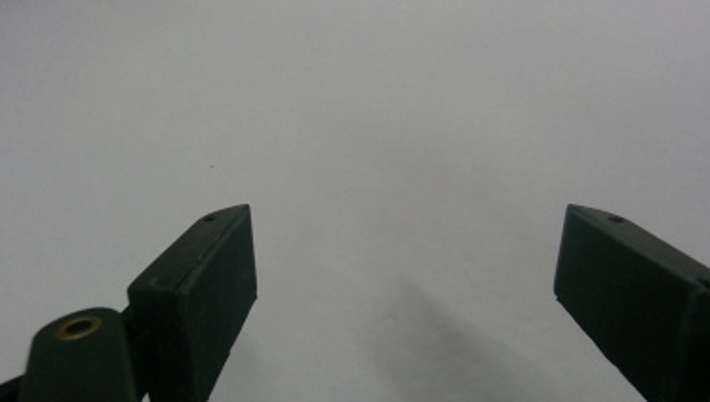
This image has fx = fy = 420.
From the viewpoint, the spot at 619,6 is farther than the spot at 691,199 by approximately 82 mm.
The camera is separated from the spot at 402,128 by 188 mm.
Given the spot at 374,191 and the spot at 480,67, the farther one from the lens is the spot at 480,67.
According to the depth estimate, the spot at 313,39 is 233 mm from the camera.
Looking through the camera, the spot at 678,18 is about 231 mm away.
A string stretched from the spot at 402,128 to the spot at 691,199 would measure 120 mm.
